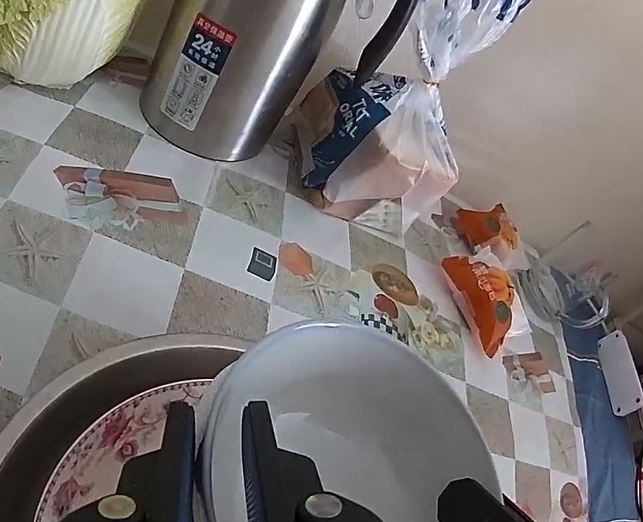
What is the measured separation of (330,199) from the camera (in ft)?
1.33

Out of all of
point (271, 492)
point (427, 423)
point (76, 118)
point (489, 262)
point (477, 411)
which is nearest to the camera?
point (271, 492)

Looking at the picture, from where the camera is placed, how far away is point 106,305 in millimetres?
266

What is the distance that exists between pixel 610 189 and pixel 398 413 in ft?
1.96

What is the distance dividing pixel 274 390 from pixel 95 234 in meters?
0.21

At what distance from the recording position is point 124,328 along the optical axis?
0.867 ft

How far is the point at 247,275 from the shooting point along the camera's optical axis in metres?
0.34

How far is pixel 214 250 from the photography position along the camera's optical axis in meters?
0.34

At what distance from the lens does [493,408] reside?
16.20 inches

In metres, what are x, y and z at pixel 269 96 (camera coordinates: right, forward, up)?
(-0.038, 0.369, 0.134)

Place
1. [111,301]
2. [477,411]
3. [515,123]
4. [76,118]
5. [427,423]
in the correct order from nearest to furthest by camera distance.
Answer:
[427,423], [111,301], [76,118], [477,411], [515,123]

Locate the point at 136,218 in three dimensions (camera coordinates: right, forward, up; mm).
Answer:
(-128, 313, 31)

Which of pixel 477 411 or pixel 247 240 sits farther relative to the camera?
pixel 477 411

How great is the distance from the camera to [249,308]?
0.32m

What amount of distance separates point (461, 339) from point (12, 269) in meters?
0.38

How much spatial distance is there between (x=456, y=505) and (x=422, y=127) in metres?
0.30

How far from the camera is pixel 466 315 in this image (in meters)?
0.45

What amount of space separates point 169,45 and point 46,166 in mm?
139

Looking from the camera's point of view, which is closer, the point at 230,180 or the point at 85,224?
the point at 85,224

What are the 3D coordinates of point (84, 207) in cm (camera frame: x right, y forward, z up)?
(-16.0, 29.4, 3.9)

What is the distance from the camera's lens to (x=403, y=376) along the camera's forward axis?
6.34 inches

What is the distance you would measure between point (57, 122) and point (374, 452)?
335mm
